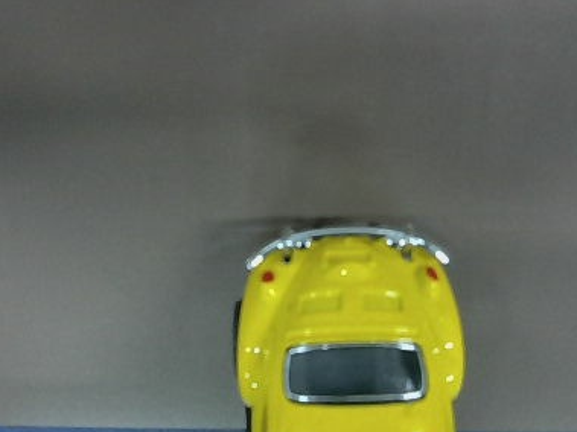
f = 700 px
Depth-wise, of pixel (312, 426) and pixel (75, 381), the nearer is pixel (312, 426).
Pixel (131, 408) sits 18.0 cm from the camera.
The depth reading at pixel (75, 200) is 15.9 cm.
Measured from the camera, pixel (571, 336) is 16.7 cm away.
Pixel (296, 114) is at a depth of 14.9 cm.
